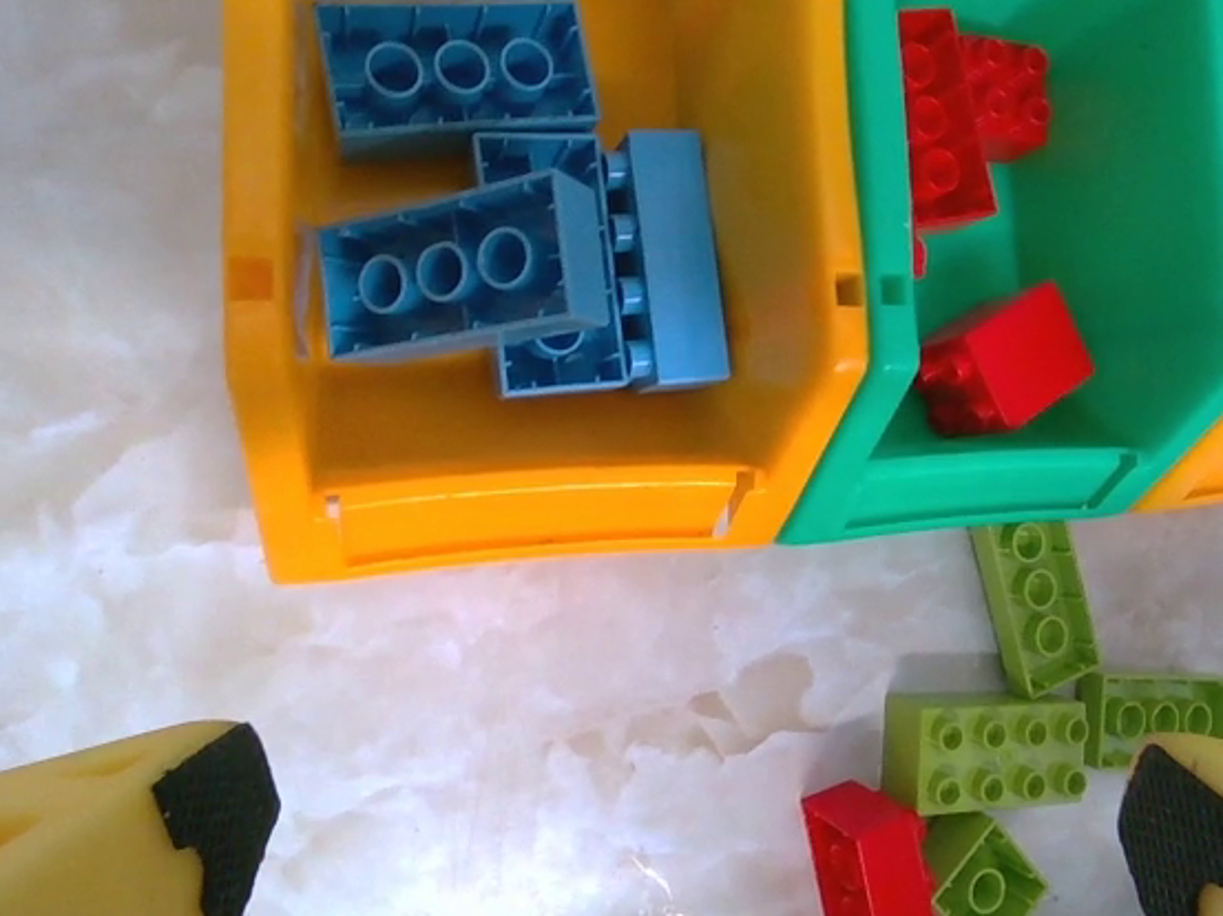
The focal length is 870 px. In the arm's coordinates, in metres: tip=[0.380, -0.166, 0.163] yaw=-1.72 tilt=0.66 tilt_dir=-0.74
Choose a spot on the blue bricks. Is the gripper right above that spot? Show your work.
Blue bricks: at (461, 271)
Spot straight below the gripper: (472, 626)
Offset right in the picture ≈ -0.011 m
Offset up in the picture ≈ 0.083 m
Picture right, in the arm's axes = (cos(yaw), sin(yaw)) = (cos(-1.72), sin(-1.72)) = (-0.149, -0.989)
Picture up, in the arm's axes = (-sin(yaw), cos(yaw)) = (0.989, -0.149)
Move = offset right × picture right + offset up × picture up = -0.011 × (-0.149, -0.989) + 0.083 × (0.989, -0.149) = (0.084, -0.001) m
Goal = tip + move = (0.380, -0.166) + (0.084, -0.001) = (0.464, -0.167) m
Length of the move = √(0.084² + (-0.001)²) = 0.084 m
Lined up (within 0.02 m)? 0.084 ≥ 0.02, so no
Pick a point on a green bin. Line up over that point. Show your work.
Green bin: at (1124, 182)
Spot straight below the gripper: (472, 626)
Offset right in the picture ≈ 0.176 m
Offset up in the picture ≈ 0.127 m
Picture right, in the arm's axes = (cos(yaw), sin(yaw)) = (cos(-1.72), sin(-1.72)) = (-0.149, -0.989)
Picture up, in the arm's axes = (-sin(yaw), cos(yaw)) = (0.989, -0.149)
Move = offset right × picture right + offset up × picture up = 0.176 × (-0.149, -0.989) + 0.127 × (0.989, -0.149) = (0.099, -0.193) m
Goal = tip + move = (0.380, -0.166) + (0.099, -0.193) = (0.479, -0.359) m
Length of the move = √(0.099² + (-0.193)²) = 0.217 m
Lined up to begin with (within 0.02 m)? 0.217 ≥ 0.02, so no
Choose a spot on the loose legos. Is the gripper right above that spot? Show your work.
Loose legos: at (987, 755)
Spot straight below the gripper: (472, 626)
Offset right in the picture ≈ 0.152 m
Offset up in the picture ≈ -0.043 m
Picture right, in the arm's axes = (cos(yaw), sin(yaw)) = (cos(-1.72), sin(-1.72)) = (-0.149, -0.989)
Picture up, in the arm's axes = (-sin(yaw), cos(yaw)) = (0.989, -0.149)
Move = offset right × picture right + offset up × picture up = 0.152 × (-0.149, -0.989) + (-0.043) × (0.989, -0.149) = (-0.065, -0.144) m
Goal = tip + move = (0.380, -0.166) + (-0.065, -0.144) = (0.315, -0.310) m
Length of the move = √((-0.065)² + (-0.144)²) = 0.158 m
Lined up (within 0.02 m)? 0.158 ≥ 0.02, so no
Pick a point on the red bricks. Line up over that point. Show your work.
Red bricks: at (1002, 359)
Spot straight below the gripper: (472, 626)
Offset right in the picture ≈ 0.143 m
Offset up in the picture ≈ 0.074 m
Picture right, in the arm's axes = (cos(yaw), sin(yaw)) = (cos(-1.72), sin(-1.72)) = (-0.149, -0.989)
Picture up, in the arm's axes = (-sin(yaw), cos(yaw)) = (0.989, -0.149)
Move = offset right × picture right + offset up × picture up = 0.143 × (-0.149, -0.989) + 0.074 × (0.989, -0.149) = (0.052, -0.152) m
Goal = tip + move = (0.380, -0.166) + (0.052, -0.152) = (0.432, -0.318) m
Length of the move = √(0.052² + (-0.152)²) = 0.161 m
Lined up to begin with (within 0.02 m)? 0.161 ≥ 0.02, so no
